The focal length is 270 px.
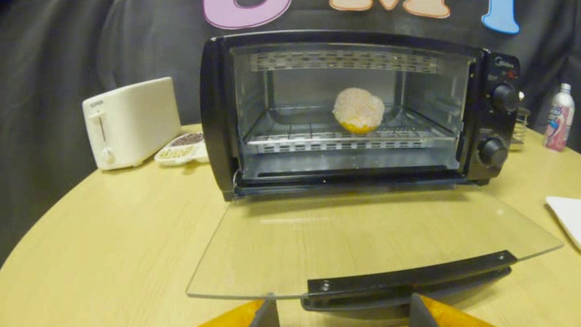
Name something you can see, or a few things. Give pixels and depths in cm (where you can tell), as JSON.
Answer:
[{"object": "table", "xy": [94, 276]}, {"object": "white pop-up toaster", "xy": [132, 123], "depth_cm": 43.8}, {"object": "black toaster oven", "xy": [499, 126], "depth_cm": 24.5}, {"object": "wire rack", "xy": [327, 138]}, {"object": "bottle", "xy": [559, 116], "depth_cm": 39.6}]

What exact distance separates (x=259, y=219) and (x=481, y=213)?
0.246 metres

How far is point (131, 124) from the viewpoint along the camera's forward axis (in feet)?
1.432

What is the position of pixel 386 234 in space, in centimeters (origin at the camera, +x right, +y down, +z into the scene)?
(8.6, 7.4, 23.1)

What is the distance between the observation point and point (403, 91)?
448mm

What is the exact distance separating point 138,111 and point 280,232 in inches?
15.27

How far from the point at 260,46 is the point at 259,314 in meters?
0.231

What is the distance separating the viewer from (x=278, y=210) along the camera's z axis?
284 mm

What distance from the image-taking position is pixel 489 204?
0.865ft

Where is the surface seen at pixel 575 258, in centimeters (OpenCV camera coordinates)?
(27.6, 10.0, 14.2)

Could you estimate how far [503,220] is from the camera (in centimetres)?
23.0

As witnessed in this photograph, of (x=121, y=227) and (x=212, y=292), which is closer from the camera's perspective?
(x=212, y=292)

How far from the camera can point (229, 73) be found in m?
0.235

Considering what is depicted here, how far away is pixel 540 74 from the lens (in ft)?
2.022

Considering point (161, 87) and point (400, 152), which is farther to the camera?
point (161, 87)

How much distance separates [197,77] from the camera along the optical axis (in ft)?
2.395

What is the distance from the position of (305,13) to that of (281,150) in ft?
1.825

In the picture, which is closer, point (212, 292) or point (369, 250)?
point (212, 292)
